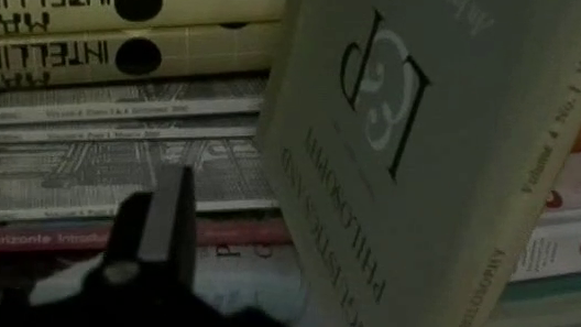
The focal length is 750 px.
Prompt: Who's closer to the camera, point (554, 124) or point (35, 24)?
Response: Point (554, 124)

Prompt: distance from camera to point (54, 116)?
Response: 379 mm

Prompt: From the camera's point of view, which is nearer: point (155, 248) or point (543, 326)?
Response: Point (155, 248)

Prompt: How far does the camera sit from point (128, 274)?
Response: 113 mm

Prompt: Estimate the distance between the camera and point (529, 142).
Response: 185 mm

Prompt: What's the spatial distance between point (128, 274) and point (35, 24)?
Response: 274 mm

Prompt: Tell me how far it is between point (529, 142) and point (543, 326).
Response: 338 mm

